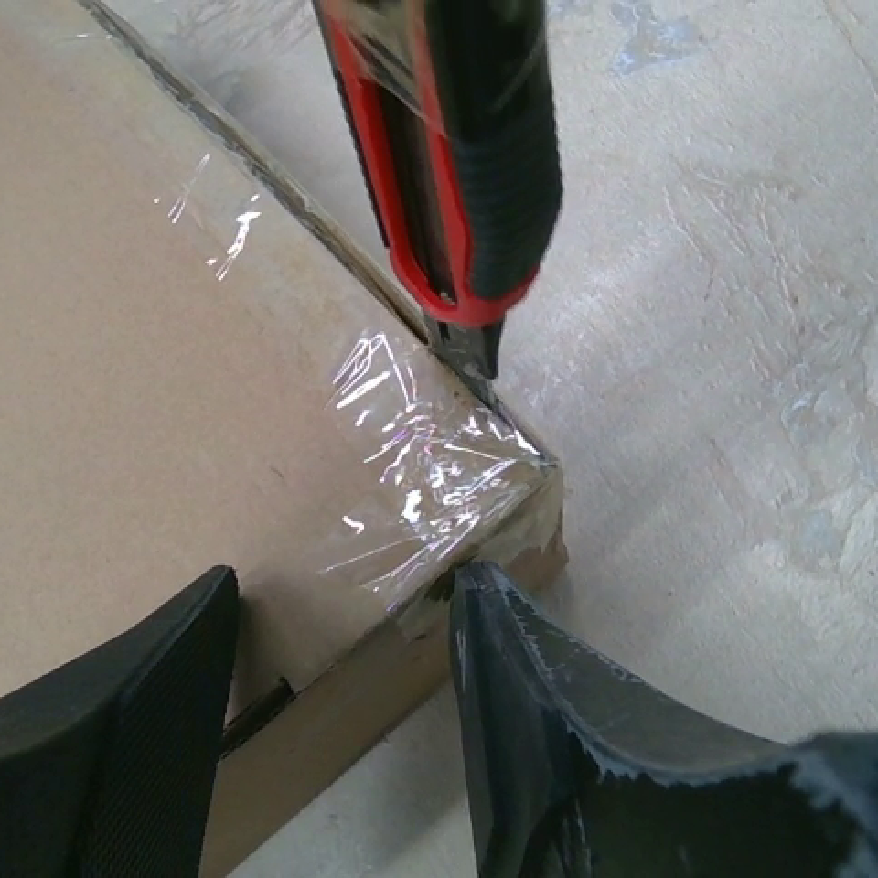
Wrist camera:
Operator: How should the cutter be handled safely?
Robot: Hold the handle, avoid the blade.
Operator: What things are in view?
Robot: A taped cardboard box, a red-and-black utility knife and two dark gripper fingers are in view on a pale, worn surface.
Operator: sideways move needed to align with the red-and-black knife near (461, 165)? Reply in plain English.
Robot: Estimate: 1.5 cm to the right.
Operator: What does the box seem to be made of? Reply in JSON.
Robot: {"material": "cardboard"}
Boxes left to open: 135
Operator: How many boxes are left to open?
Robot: There are 135 boxes left to open.
